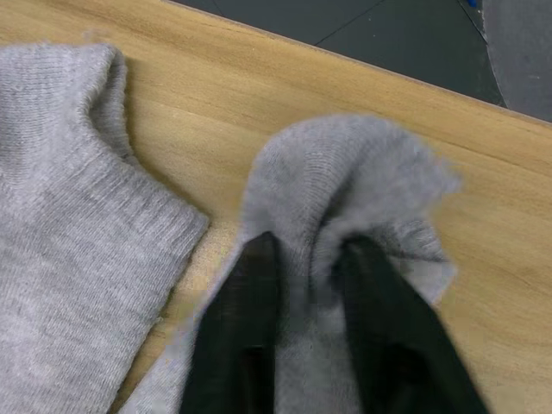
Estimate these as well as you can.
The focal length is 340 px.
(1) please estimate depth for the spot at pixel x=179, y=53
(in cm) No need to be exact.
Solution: 12 cm
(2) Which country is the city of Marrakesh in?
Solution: Marrakesh is in Morocco.
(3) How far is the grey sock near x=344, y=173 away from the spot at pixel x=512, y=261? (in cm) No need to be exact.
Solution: 8 cm
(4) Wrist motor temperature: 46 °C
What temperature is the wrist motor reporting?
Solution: The wrist motor is reporting 46 °C.
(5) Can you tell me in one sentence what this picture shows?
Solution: A dark two-fingered gripper is over a piece of grey knitted fabric that looks like a sock, with another similar piece beside it on a wooden surface.
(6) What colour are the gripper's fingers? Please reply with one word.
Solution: Black
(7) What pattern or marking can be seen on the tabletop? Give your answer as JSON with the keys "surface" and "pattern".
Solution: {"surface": "tabletop", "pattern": "wood grain"}
